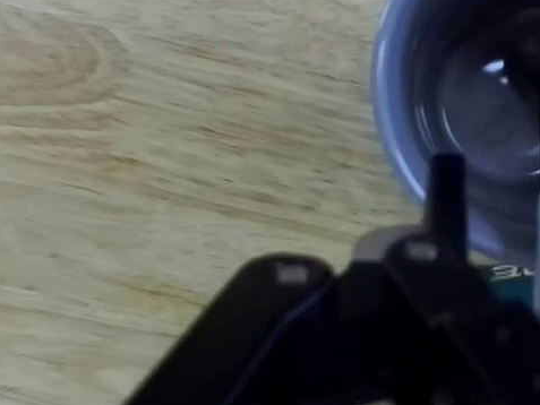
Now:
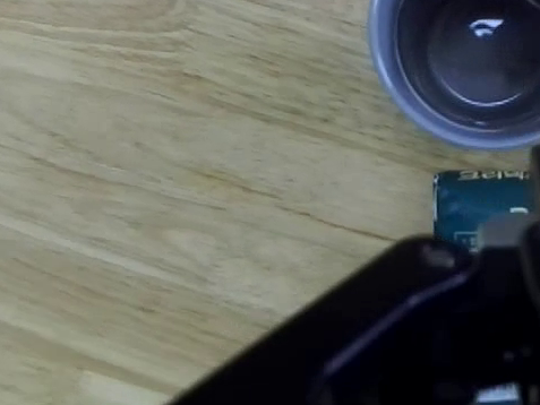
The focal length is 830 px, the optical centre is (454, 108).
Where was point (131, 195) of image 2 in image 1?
[49, 325]
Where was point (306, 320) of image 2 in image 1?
on the gripper
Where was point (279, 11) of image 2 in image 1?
[236, 67]
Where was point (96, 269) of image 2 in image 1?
out of view
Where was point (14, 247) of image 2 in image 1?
out of view
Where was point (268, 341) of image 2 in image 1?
on the gripper
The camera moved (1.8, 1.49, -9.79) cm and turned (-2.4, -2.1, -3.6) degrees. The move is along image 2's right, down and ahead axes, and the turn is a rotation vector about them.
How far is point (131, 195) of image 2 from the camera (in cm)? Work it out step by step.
Match in image 1: (49, 325)
Lens distortion: small
Corrected for the turn = (49, 325) rotated by (2.4, 2.1, 3.6) degrees = (78, 261)
Disparity in y = 261 - 195 = 66 px
Pixels from centre = 261 - 108 = 153 px
Depth = (focal length · move down - pixels from centre · move ahead) / disparity = (830 · 1.49 - 153 · (-9.79)) / 66 = (1236.7 - (-1497.87)) / 66 = 2734.57 / 66 = 41.4 cm
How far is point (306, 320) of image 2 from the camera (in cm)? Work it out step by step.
Match in image 1: it moves with the camera, so can't triangulate
Estimated depth ≈ 10.6 cm
